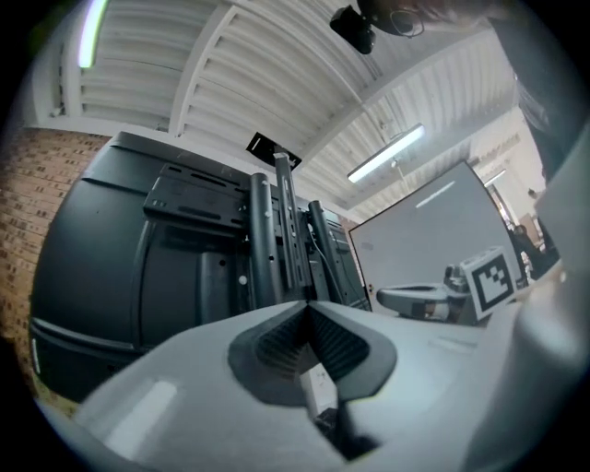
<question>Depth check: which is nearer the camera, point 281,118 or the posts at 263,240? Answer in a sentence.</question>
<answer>Comparing point 281,118 with the posts at 263,240, the nearer to the camera is the posts at 263,240.</answer>
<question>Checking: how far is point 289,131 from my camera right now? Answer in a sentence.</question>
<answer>Looking through the camera, point 289,131 is about 137 centimeters away.</answer>
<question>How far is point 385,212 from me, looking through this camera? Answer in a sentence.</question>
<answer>Point 385,212 appears at a camera distance of 102 centimeters.</answer>
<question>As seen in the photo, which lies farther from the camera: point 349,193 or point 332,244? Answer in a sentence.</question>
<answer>Of point 349,193 and point 332,244, the one farther from the camera is point 349,193.</answer>
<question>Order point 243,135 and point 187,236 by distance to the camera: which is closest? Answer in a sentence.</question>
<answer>Between point 243,135 and point 187,236, the one closer to the camera is point 187,236.</answer>
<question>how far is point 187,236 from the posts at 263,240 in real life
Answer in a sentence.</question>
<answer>The direct distance between the posts at 263,240 and point 187,236 works out to 17 centimeters.</answer>
